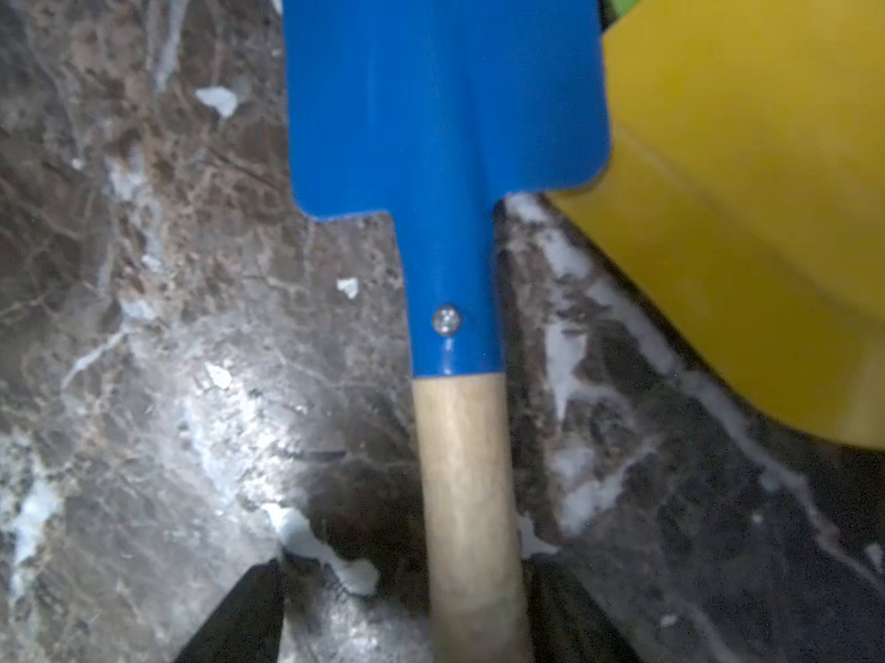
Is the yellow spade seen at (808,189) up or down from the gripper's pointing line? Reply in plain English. For pointing at the yellow spade seen at (808,189), the required vertical shift in the gripper frame is up.
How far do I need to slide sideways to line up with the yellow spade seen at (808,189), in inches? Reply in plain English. Taken left-right from the claw, the yellow spade seen at (808,189) is located 2.5 inches to the right.
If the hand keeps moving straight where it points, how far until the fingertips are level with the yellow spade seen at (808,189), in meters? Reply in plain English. The gripper's remaining advance to be level with the yellow spade seen at (808,189) is 0.011 meters.
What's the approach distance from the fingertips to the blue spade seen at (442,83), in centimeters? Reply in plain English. Depth-wise, along the approach, the blue spade seen at (442,83) lies in front of the fingers by 2.9 centimeters.
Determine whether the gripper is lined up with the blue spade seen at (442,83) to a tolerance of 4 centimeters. No.
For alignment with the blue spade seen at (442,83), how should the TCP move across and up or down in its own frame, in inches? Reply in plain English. To center the blue spade seen at (442,83) on the tool axis, the gripper moves 0.3 inches to the right and 3.5 inches up.
